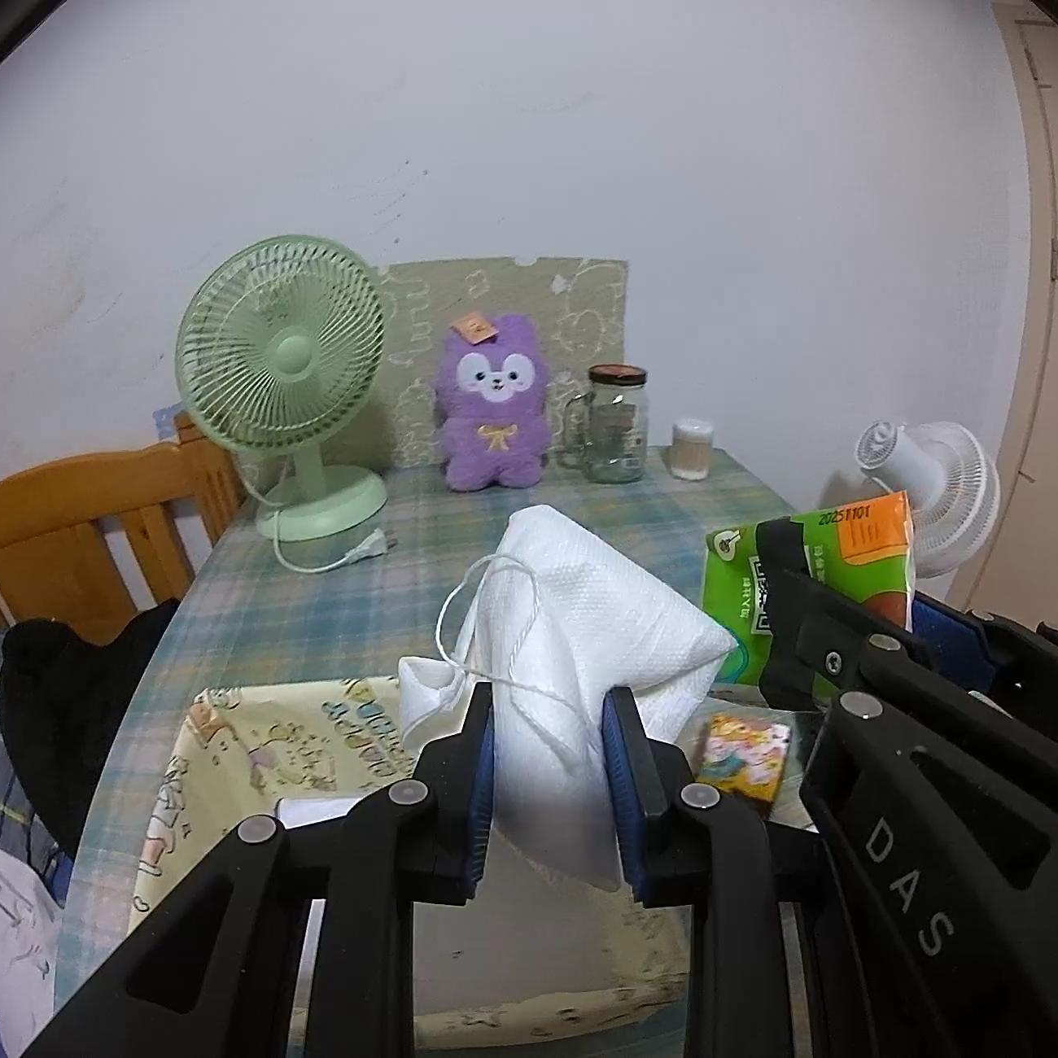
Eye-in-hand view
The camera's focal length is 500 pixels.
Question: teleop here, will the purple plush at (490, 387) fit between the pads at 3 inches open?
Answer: no

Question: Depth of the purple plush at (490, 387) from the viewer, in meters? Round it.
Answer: Measured from the camera, the purple plush at (490, 387) is 0.56 meters away.

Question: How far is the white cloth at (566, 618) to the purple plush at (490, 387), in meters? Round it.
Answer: The white cloth at (566, 618) and the purple plush at (490, 387) sit about 0.50 meters from each other.

